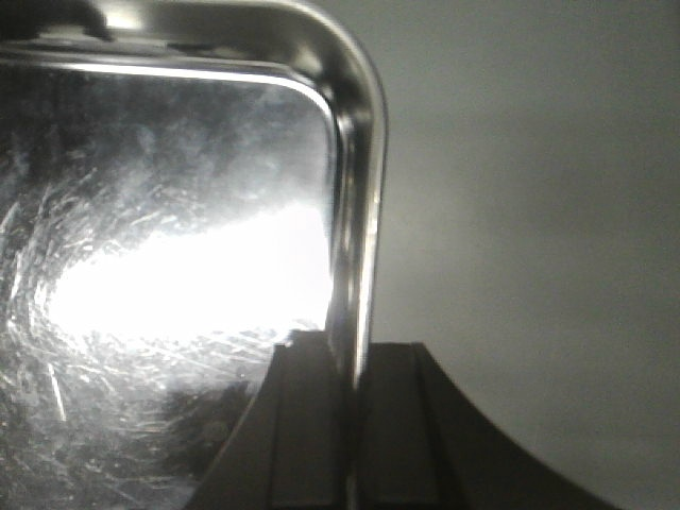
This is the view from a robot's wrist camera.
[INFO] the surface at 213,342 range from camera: 16 cm.
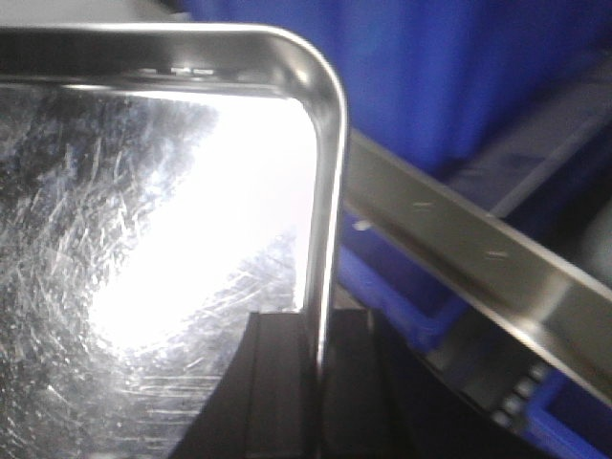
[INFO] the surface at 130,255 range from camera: 15 cm.
